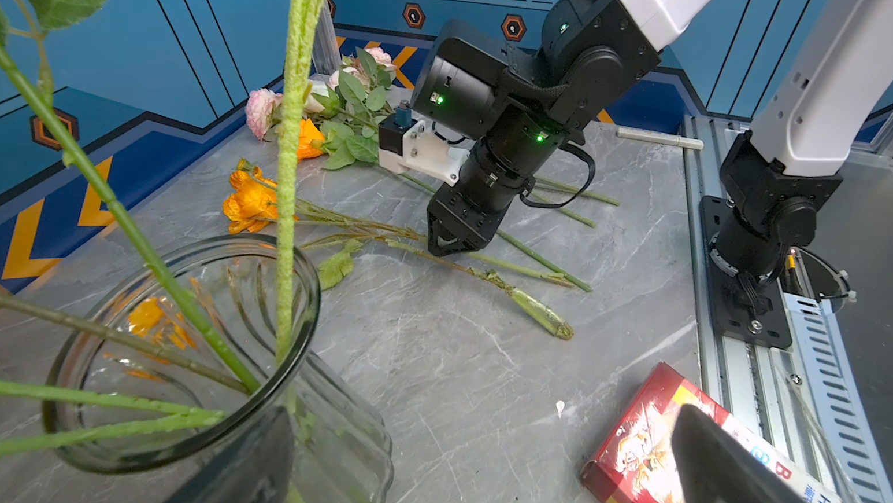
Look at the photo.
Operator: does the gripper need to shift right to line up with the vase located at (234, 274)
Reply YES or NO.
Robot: NO
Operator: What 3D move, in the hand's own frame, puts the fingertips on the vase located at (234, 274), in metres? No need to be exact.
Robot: Left by 0.13 m, down by 0.03 m, forward by 0.11 m
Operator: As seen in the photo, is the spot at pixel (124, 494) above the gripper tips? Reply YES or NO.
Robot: NO
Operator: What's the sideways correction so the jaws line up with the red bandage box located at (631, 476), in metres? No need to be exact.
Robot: Right by 0.11 m
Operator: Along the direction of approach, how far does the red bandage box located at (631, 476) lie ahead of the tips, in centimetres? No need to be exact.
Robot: 10 cm
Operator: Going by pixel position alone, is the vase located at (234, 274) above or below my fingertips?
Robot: Above
